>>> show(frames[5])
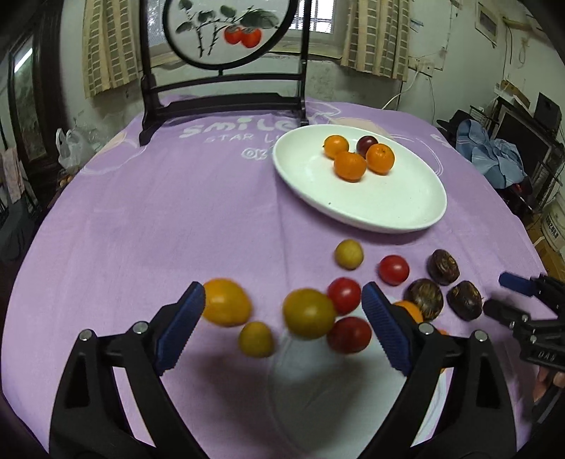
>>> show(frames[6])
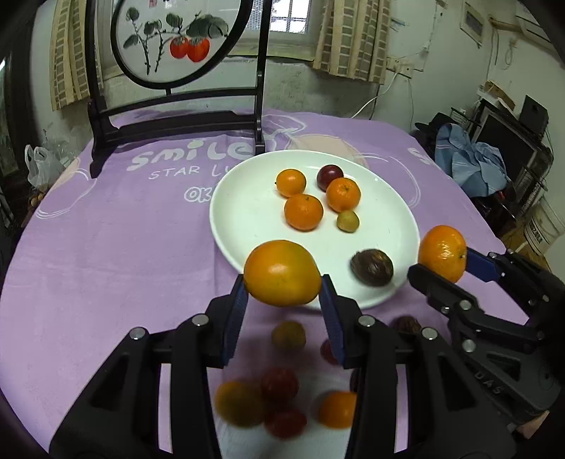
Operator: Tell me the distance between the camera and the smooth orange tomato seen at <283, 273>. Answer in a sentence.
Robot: The smooth orange tomato seen at <283, 273> appears at a camera distance of 10.0 cm.
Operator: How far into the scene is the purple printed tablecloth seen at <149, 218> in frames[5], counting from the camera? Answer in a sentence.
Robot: The image puts the purple printed tablecloth seen at <149, 218> in frames[5] at a depth of 22.2 cm.
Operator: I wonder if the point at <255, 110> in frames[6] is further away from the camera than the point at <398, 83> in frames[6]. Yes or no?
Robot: No
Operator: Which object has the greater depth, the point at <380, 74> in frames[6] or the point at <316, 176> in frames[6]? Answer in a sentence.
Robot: Depth comparison of the point at <380, 74> in frames[6] and the point at <316, 176> in frames[6]: the farther is the point at <380, 74> in frames[6].
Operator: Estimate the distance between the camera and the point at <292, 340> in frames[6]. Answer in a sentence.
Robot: Along the camera's viewing axis, the point at <292, 340> in frames[6] is 15.4 cm out.
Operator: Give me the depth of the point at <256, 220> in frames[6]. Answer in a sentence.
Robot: The point at <256, 220> in frames[6] appears at a camera distance of 25.8 cm.
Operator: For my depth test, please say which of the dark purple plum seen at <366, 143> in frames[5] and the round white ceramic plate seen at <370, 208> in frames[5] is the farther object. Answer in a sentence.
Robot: Between the round white ceramic plate seen at <370, 208> in frames[5] and the dark purple plum seen at <366, 143> in frames[5], the one that lies farther from the camera is the dark purple plum.
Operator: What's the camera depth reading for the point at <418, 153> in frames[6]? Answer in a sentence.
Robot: The point at <418, 153> in frames[6] appears at a camera distance of 43.1 cm.
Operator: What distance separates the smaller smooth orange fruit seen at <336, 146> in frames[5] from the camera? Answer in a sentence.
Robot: Seen from the camera, the smaller smooth orange fruit seen at <336, 146> in frames[5] lies at a depth of 30.2 cm.
